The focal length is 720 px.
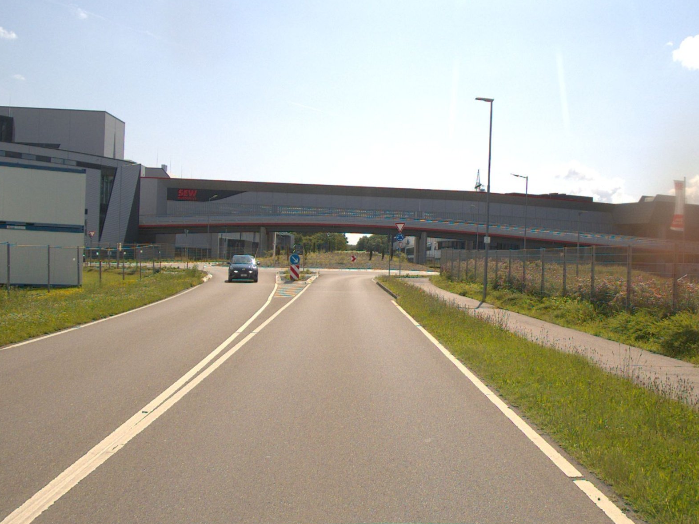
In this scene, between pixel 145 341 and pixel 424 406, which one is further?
pixel 145 341

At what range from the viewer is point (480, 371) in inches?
378

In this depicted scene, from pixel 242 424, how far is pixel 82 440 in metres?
1.36

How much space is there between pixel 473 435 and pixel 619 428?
1223mm

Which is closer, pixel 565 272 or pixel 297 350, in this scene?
pixel 297 350

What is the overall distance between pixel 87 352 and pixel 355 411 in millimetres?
5799

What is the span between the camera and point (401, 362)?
411 inches

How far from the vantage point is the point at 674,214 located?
59506 millimetres

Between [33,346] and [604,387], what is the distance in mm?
9021

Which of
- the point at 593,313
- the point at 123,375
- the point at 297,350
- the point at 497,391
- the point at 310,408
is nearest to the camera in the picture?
the point at 310,408

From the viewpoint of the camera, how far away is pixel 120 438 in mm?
5989

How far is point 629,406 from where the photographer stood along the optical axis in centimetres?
671

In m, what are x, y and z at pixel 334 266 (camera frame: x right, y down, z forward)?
(-1.39, 0.41, 67.09)

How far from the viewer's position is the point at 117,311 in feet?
61.5

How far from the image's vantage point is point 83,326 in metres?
15.3

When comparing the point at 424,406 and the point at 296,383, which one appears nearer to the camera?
the point at 424,406

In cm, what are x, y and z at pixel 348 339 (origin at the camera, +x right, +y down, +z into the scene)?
(-2, 136, 1320)

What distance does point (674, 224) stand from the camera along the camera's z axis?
2353 inches

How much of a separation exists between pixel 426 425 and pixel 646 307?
10907mm

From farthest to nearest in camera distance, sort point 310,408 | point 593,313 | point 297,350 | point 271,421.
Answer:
point 593,313, point 297,350, point 310,408, point 271,421

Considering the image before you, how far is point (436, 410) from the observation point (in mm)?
7182

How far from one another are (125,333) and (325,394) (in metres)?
7.39

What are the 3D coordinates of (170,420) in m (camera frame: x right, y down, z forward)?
(-1.69, 1.43, 6.87)
